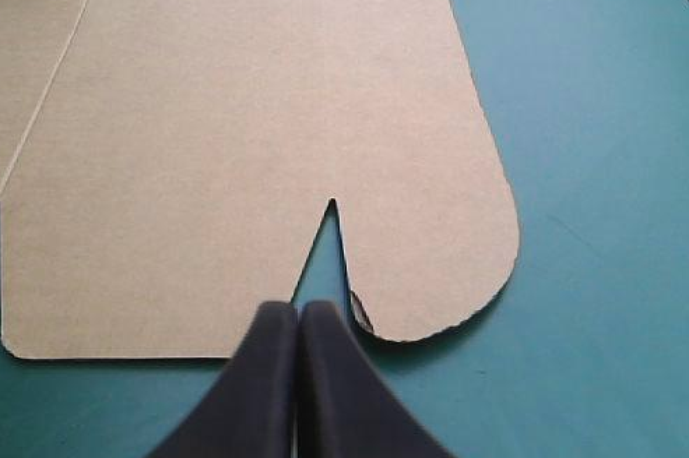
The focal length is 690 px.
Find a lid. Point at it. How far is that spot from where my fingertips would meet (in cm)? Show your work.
Where the fingertips would meet: pixel (296, 349), depth ≈ 12.2 cm
Lid: pixel (264, 104), depth ≈ 43.9 cm
Ahead = object depth - fingertip depth = 43.9 - 12.2 = 31.7 cm
Right of the fingertips ≈ -1.7 cm
Down from the fingertips ≈ -7.3 cm
Total distance = sqrt(ahead^2 + right^2 + down^2) = sqrt(31.7^2 + (-1.7)^2 + (-7.3)^2) = 32.6 cm
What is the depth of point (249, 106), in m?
0.44
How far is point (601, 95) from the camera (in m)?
0.46
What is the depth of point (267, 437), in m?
0.08
